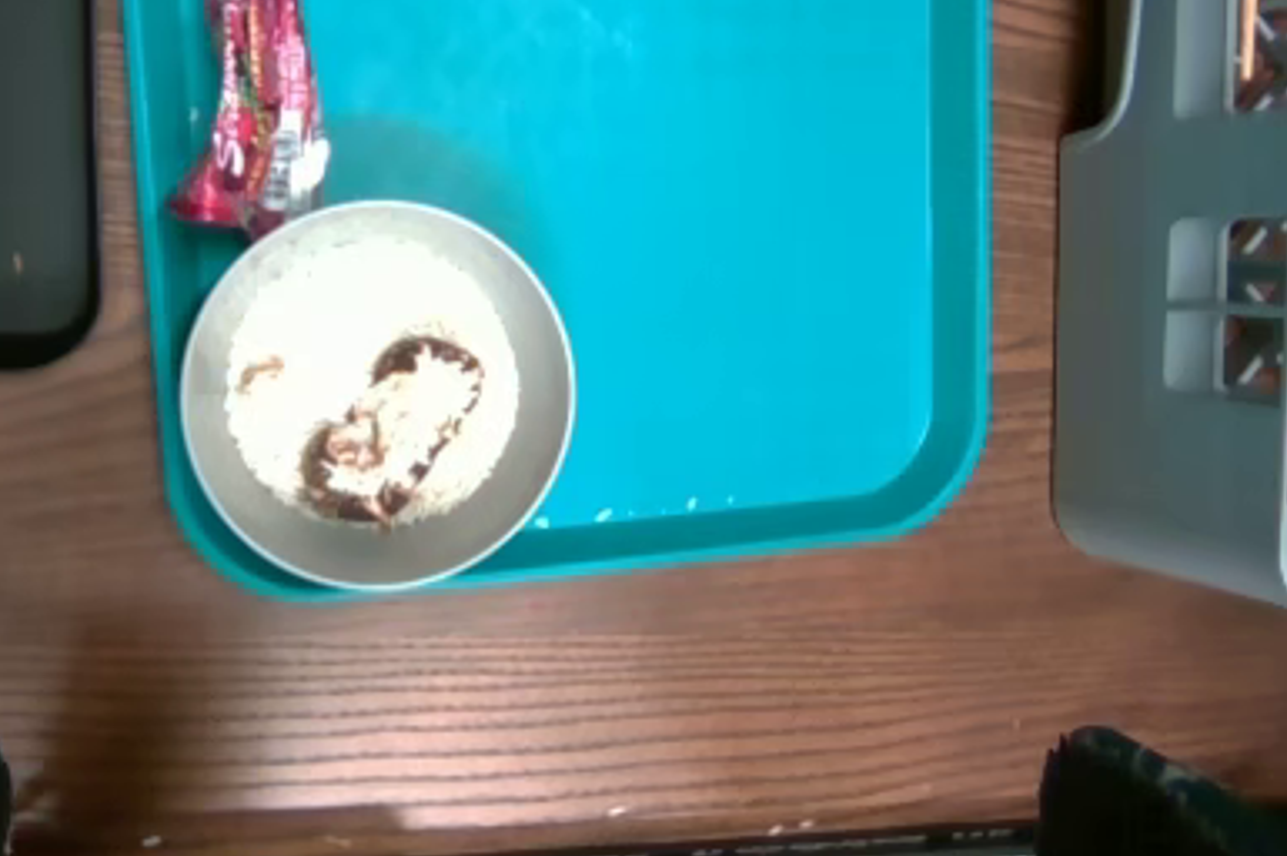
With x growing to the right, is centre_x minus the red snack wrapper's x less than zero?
no
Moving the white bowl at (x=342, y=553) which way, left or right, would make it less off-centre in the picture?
right
